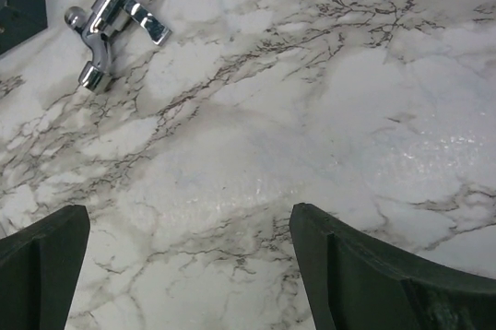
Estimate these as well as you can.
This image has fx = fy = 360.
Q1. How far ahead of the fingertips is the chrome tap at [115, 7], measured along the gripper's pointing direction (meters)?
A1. Roughly 0.194 meters.

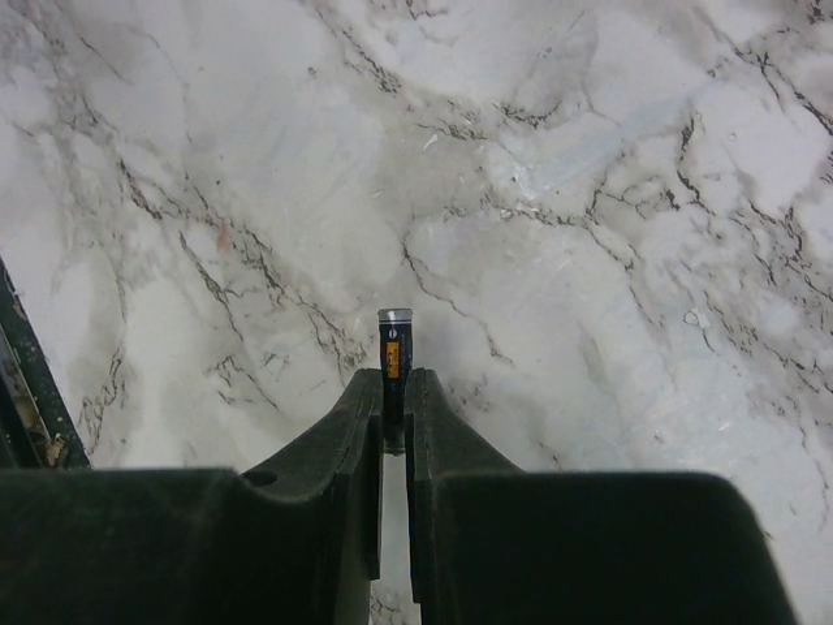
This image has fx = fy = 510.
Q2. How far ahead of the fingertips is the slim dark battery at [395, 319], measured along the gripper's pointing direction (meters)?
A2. Roughly 0.011 meters.

